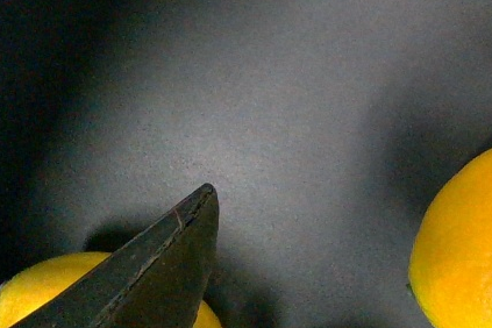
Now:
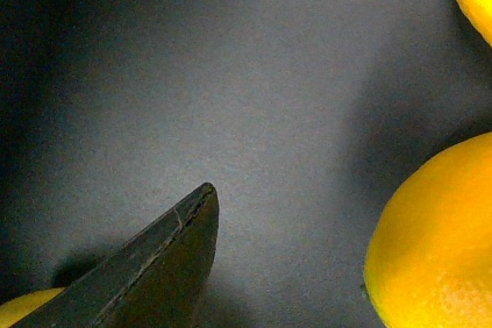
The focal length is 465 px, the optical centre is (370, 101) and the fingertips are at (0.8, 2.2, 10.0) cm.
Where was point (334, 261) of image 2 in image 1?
[368, 248]
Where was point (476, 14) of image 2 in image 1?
out of view
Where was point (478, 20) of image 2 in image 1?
out of view
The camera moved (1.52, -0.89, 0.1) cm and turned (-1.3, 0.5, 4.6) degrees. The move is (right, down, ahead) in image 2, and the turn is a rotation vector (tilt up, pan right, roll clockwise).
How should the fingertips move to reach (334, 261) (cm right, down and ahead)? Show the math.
In image 1: (368, 248)
Lens distortion: small
With the camera's turn undone = (368, 248) rotated by (1.3, -0.5, -4.6) degrees = (375, 236)
Parallax in x = 375 − 334 = 41 px
Pixels from centre = 375 − 370 = 5 px
Depth = (focal length × move right − pixels from centre × move ahead) ÷ parallax = (465 × 1.52 − 5 × 0.1) ÷ 41 = (706.8 − 0.5) ÷ 41 = 706.3 ÷ 41 = 17.2 cm
Right of the camera = (x − centre x) × depth ÷ focal length = (334 − 370) × 17.2 ÷ 465 = -1.3 cm
Down from the camera = (y − centre y) × depth ÷ focal length = (261 − 101) × 17.2 ÷ 465 = 5.9 cm
From the fingertips = (right, down, depth) − fingertips = (-1.3, 5.9, 17.2) − (0.8, 2.2, 10.0) = (-2.1, 3.7, 7.2) cm
Would the fingertips close on that exact spot? no
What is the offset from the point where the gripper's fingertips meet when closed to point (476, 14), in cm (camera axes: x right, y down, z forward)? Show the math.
In image 1: out of view, so can't triangulate
Depth by eye ≈ 12.1 cm
Right of the camera = (x − centre x) × depth ÷ focal length = (476 − 370) × 12.1 ÷ 465 = 2.8 cm
Down from the camera = (y − centre y) × depth ÷ focal length = (14 − 101) × 12.1 ÷ 465 = -2.3 cm
From the fingertips = (right, down, depth) − fingertips = (2.8, -2.3, 12.1) − (0.8, 2.2, 10.0) = (2.0, -4.5, 2.1) cm
Would the fingertips close on that exact spot? no
